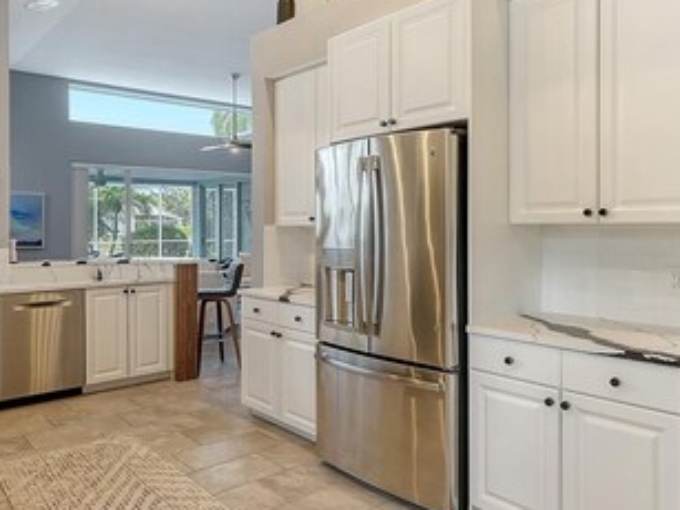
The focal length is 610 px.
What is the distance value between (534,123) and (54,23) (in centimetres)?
498

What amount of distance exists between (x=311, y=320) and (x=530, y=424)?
1496 mm

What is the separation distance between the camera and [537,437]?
2.52 meters

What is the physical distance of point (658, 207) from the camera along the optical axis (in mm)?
2431

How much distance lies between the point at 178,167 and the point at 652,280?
25.2ft

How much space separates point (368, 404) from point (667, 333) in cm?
136

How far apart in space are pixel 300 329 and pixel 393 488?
113 cm

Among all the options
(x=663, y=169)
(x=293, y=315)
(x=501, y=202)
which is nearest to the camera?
(x=663, y=169)

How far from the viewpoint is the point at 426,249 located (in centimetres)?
278

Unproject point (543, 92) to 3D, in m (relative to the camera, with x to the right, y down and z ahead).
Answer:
(0.90, -0.73, 2.75)

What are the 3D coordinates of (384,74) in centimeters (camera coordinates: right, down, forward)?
(22, -92, 309)

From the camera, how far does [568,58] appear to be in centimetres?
265

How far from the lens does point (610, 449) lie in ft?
7.56

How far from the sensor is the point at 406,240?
286 cm

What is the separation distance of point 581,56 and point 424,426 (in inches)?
69.2

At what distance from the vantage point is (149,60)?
7.08 metres

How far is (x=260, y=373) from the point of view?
409 cm

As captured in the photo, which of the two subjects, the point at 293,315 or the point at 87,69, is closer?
the point at 293,315

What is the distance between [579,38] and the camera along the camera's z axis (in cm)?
261

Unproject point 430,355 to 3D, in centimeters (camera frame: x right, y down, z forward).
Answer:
(40, 45, 280)

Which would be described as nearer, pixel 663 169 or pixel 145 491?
pixel 663 169

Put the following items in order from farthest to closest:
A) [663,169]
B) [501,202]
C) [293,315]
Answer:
1. [293,315]
2. [501,202]
3. [663,169]

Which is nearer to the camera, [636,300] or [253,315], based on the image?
[636,300]
